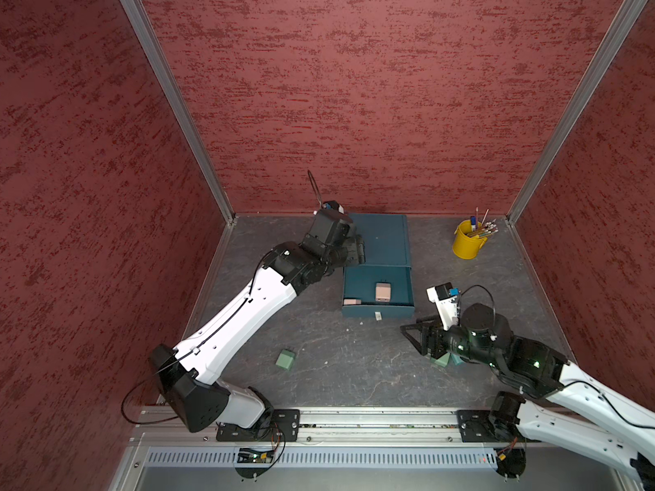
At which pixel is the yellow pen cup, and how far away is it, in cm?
(466, 246), 105.9 cm
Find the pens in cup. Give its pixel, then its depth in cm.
(483, 228), 97.2 cm
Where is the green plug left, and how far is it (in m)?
(286, 359), 0.842 m
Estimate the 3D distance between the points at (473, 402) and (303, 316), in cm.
54.5
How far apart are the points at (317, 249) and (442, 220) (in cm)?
83.0
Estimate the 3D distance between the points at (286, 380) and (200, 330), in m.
0.47
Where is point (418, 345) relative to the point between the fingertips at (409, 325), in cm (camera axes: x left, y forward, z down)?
-0.9, -6.3, 2.5
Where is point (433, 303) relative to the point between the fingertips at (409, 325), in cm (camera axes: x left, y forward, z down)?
-3.9, -6.8, -6.5
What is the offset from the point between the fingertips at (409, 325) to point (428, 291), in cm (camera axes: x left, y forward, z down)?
-3.1, -5.6, -8.8
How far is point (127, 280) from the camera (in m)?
0.72
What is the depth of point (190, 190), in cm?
99.8
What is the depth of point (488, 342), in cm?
51.2
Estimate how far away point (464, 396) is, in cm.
80.8
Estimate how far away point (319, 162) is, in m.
1.07
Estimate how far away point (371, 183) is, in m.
1.15
